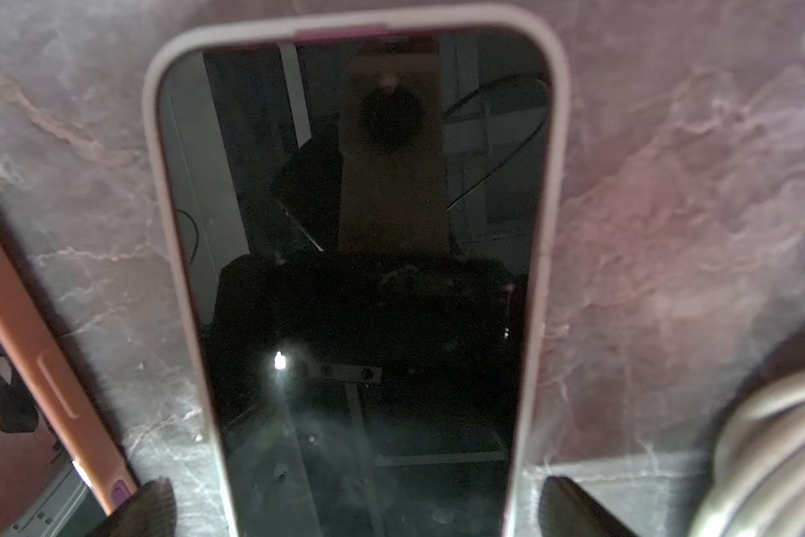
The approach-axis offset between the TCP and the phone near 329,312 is 0.9 cm.
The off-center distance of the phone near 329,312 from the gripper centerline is 0.5 cm to the left.
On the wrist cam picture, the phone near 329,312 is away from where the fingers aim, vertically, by 4.5 cm up.
